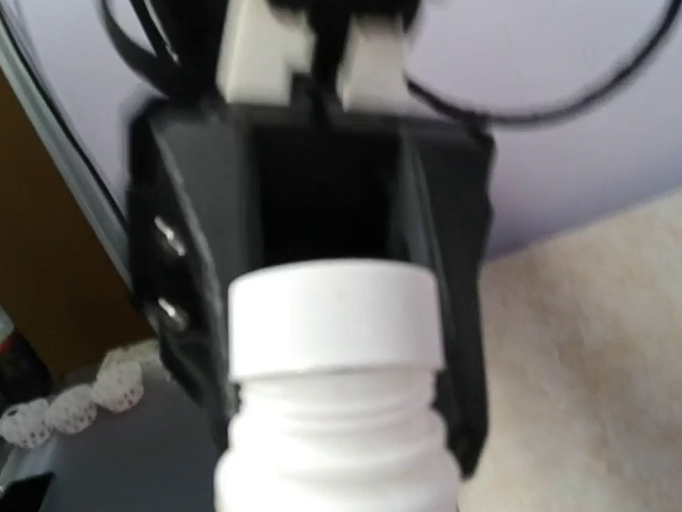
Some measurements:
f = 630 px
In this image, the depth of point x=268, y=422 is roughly 0.071 metres.
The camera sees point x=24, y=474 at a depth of 0.689 metres.
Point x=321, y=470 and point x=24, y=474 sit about 0.767 metres from each other.
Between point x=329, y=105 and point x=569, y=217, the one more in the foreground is point x=329, y=105.
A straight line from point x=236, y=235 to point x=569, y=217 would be 0.697 metres long.
